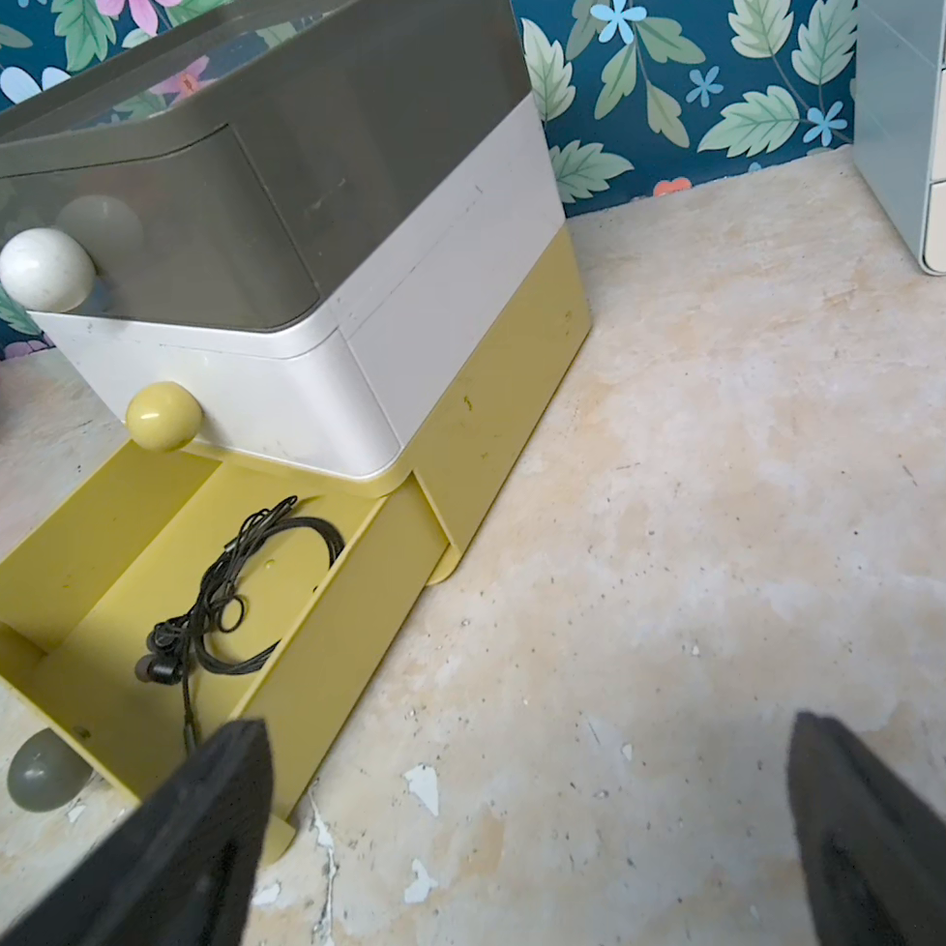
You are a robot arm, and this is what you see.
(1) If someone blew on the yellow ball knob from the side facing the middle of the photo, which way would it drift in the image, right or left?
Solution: Left.
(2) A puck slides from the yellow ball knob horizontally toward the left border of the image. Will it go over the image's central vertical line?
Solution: No.
